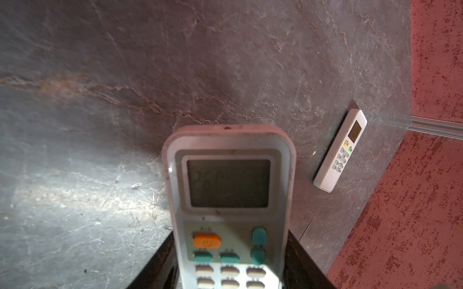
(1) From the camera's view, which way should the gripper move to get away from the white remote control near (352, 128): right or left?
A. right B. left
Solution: B
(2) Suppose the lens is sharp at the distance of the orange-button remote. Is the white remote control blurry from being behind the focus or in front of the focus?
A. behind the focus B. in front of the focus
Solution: A
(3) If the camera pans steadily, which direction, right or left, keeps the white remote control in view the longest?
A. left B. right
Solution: B
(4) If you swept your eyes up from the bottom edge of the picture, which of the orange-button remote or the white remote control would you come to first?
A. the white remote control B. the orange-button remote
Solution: B
